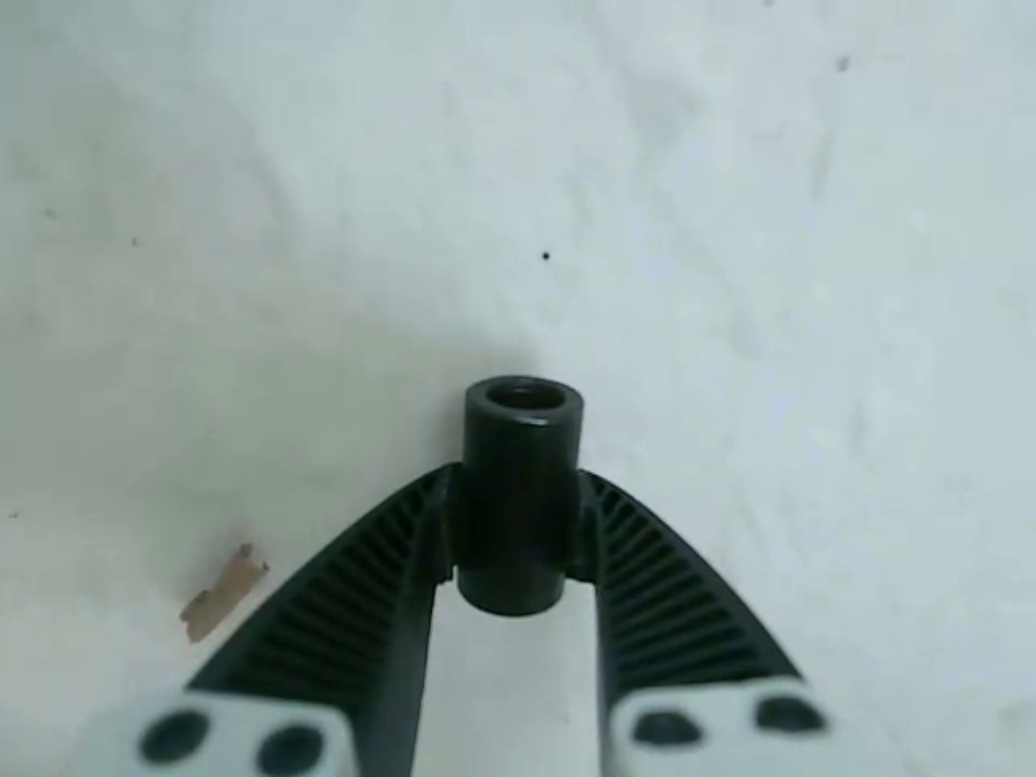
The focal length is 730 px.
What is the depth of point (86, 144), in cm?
11.1
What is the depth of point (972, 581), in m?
0.139
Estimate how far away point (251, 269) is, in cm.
11.7
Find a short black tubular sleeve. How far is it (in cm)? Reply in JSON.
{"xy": [522, 439], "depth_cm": 10.9}
